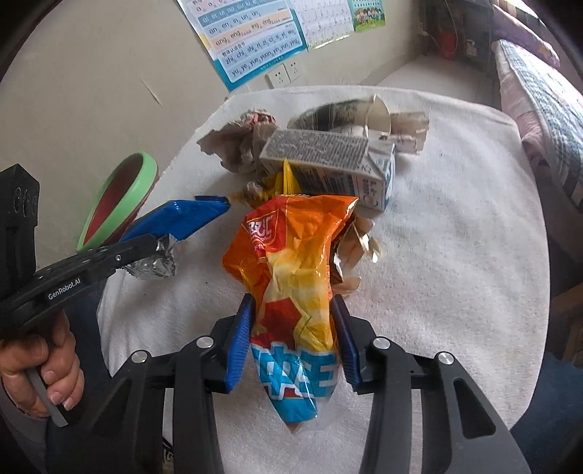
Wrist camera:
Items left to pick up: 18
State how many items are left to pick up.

18 items

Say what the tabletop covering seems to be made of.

Light, speckled fabric or plastic

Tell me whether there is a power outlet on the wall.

Yes, there is a power outlet on the wall behind the table.

How far back from the lens is the orange snack bag at x=288, y=255? Give it in millimeters. A rough figure will do.

about 109 millimeters

What is the depth value of the spot at x=264, y=403? Give it in millimeters. A rough figure will do.

about 141 millimeters

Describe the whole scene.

A black gripper is holding a crumpled, colourful wrapper over a light speckled table with rounded corners. More crumpled wrappers and a box sit behind it, and printed sheets hang on the wall. A green-rimmed round container is off to the left, and a hand is visible at the left edge.

